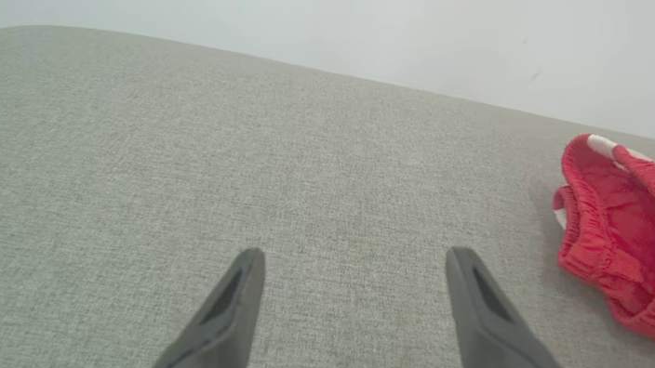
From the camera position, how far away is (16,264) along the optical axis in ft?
0.629

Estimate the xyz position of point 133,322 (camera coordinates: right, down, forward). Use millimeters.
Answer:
(-77, 55, 177)

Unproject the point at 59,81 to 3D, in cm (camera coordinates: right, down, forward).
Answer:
(-18.7, -7.1, 33.2)

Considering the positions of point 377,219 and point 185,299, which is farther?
point 377,219

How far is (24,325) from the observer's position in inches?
6.69

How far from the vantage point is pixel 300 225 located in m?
0.232

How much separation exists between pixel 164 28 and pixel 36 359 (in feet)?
1.785

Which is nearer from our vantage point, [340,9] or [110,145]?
[110,145]

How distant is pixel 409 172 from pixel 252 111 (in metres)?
0.120

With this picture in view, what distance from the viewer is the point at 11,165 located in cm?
24.2

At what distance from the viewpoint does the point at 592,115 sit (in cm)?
64.8

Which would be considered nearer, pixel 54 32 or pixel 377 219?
pixel 377 219

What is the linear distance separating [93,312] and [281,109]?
202 millimetres

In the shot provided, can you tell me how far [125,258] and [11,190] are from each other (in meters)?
0.077

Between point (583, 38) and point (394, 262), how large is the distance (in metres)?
0.541

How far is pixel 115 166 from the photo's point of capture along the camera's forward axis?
25.2 cm

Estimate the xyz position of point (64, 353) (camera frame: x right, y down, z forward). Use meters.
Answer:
(-0.098, 0.063, 0.163)

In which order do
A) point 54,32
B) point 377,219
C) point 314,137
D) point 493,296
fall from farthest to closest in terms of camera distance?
point 54,32 > point 314,137 > point 377,219 > point 493,296

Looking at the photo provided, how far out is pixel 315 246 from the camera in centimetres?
22.1

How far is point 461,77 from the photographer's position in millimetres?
636

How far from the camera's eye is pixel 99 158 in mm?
256

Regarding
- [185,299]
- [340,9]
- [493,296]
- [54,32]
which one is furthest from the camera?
[340,9]

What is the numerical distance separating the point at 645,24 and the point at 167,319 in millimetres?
683
